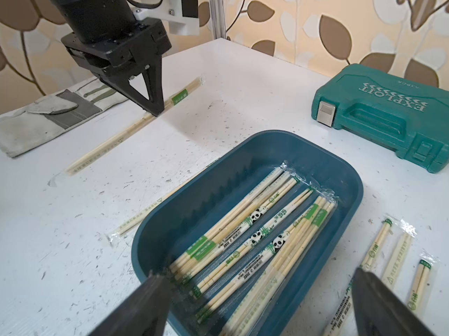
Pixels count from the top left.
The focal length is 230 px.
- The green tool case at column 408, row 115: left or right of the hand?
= right
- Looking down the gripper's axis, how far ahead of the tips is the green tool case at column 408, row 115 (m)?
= 0.333
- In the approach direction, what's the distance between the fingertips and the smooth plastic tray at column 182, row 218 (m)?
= 0.160
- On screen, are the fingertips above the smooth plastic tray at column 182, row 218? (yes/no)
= No.
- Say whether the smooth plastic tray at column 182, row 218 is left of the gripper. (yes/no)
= Yes.
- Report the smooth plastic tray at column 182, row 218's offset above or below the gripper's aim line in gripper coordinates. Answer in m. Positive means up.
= -0.100
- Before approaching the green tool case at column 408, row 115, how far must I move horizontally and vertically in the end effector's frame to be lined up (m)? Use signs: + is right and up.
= (0.261, -0.032)
